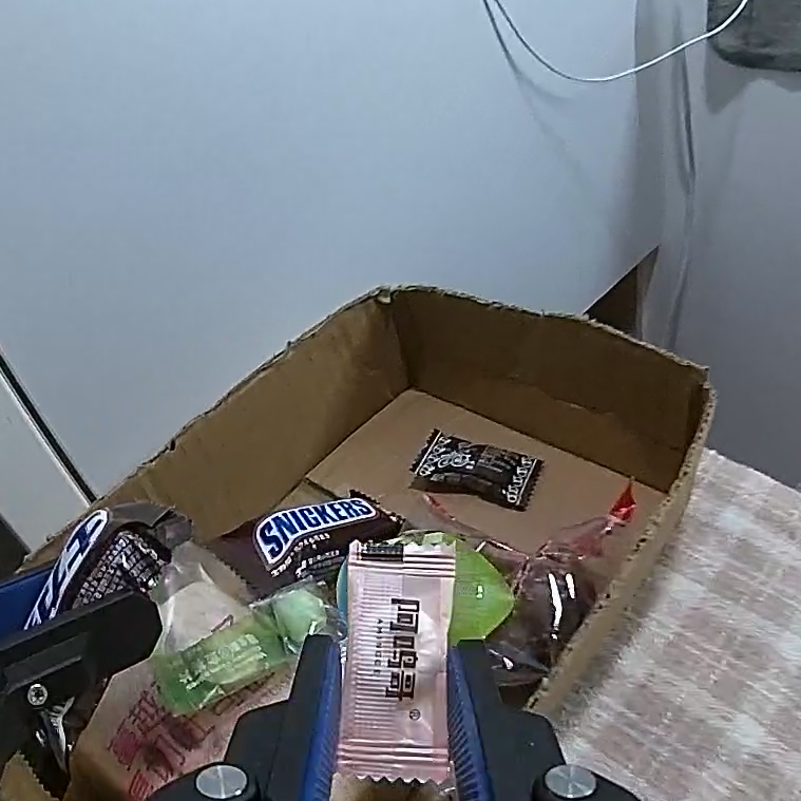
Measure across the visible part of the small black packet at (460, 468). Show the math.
Actual size ≈ 5.2 cm
Edges: (416, 457), (535, 488)
Apparent size = √((535 - 416)² + (488 - 457)²) = 123 px
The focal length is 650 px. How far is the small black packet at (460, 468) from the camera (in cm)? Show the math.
Distance = focal length × actual size / apparent size = 650 × 5.2 / 123 = 27.5 cm
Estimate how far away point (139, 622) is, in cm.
14.6
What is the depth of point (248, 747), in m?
0.088
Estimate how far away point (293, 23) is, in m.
0.259
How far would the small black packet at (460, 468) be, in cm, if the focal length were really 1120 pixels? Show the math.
Distance = focal length × actual size / apparent size = 1120 × 5.2 / 123 = 47.3 cm
